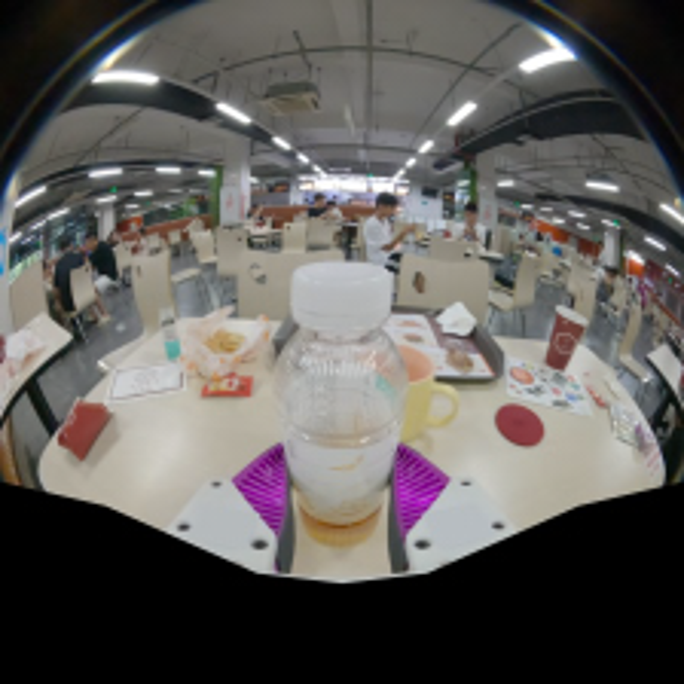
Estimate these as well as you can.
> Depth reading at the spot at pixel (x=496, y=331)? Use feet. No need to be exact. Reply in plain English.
From the lens, the spot at pixel (x=496, y=331) is about 8 feet away.
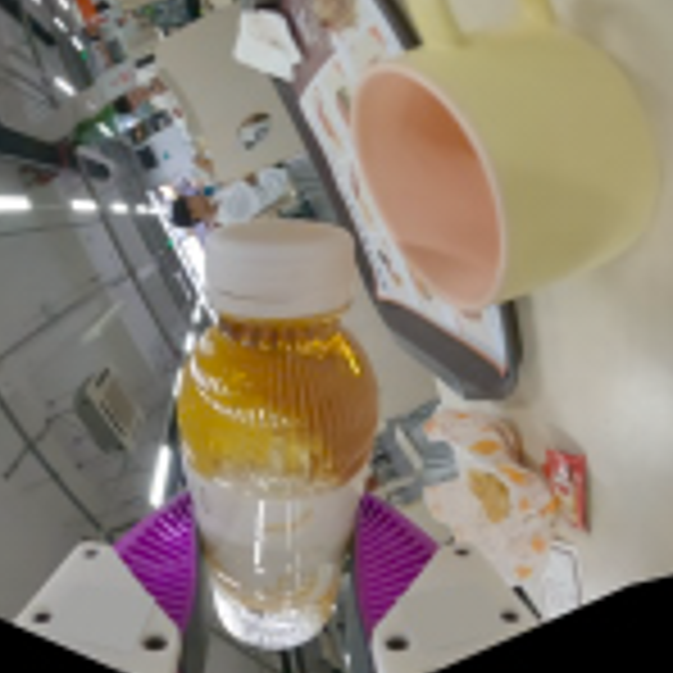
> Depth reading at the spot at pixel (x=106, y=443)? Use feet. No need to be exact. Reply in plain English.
From the lens, the spot at pixel (x=106, y=443) is about 13 feet away.
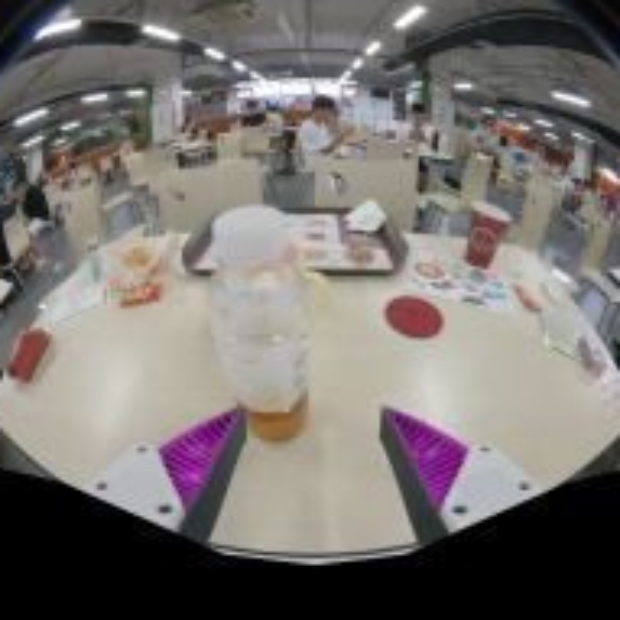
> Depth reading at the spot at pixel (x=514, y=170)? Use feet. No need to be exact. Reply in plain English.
From the lens, the spot at pixel (x=514, y=170) is about 12 feet away.
